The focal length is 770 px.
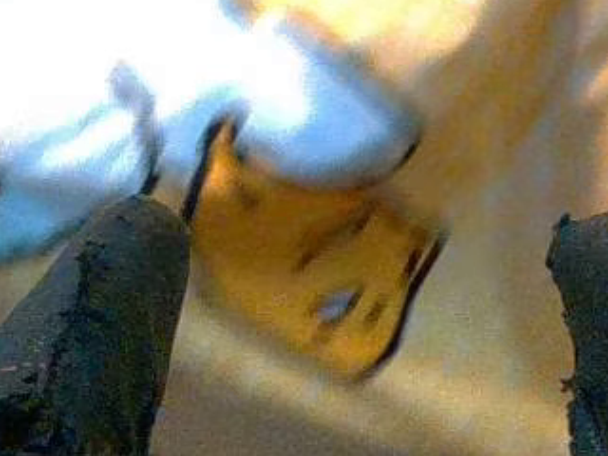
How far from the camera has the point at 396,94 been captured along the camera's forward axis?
0.979ft

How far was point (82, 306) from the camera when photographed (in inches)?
2.93

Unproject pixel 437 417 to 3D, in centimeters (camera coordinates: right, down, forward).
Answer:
(6.6, 9.2, 38.2)

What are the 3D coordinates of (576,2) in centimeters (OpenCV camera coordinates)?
(10.7, -8.8, 29.5)

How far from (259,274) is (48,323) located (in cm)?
29.3

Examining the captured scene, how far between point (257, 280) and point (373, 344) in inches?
2.58

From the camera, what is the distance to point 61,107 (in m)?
0.34

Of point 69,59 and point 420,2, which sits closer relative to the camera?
point 420,2

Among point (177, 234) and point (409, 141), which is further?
point (409, 141)

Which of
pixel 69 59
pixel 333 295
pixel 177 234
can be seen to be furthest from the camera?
pixel 69 59

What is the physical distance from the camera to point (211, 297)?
365mm

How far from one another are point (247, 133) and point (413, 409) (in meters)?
0.16

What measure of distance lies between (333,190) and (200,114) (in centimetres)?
6.5

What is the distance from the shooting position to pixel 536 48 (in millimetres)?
304

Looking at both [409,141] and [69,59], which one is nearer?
[409,141]

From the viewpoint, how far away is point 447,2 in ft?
0.95

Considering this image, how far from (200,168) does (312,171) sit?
48 mm

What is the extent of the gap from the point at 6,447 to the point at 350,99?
255 mm

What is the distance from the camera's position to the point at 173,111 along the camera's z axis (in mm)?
328

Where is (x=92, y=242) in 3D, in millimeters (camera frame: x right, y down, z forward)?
(-23, 2, 86)

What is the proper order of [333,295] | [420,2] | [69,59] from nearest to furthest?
[420,2], [333,295], [69,59]

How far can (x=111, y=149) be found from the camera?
1.087ft

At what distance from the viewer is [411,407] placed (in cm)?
38.0
